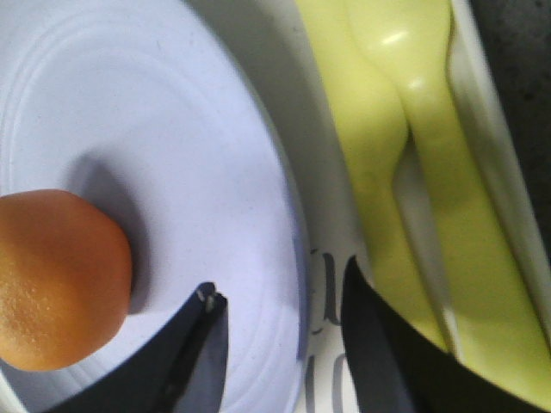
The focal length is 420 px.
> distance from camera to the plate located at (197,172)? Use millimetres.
171 mm.
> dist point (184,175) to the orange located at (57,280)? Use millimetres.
Roughly 61 mm.
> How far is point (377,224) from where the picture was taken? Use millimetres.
131 mm or so.
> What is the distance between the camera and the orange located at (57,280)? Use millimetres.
156 mm from the camera.
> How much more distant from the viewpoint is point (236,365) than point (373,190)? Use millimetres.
Something like 47 mm.
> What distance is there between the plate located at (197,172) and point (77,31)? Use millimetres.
I'd say 88 mm.
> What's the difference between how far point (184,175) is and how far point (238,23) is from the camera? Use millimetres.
I'd say 26 mm.
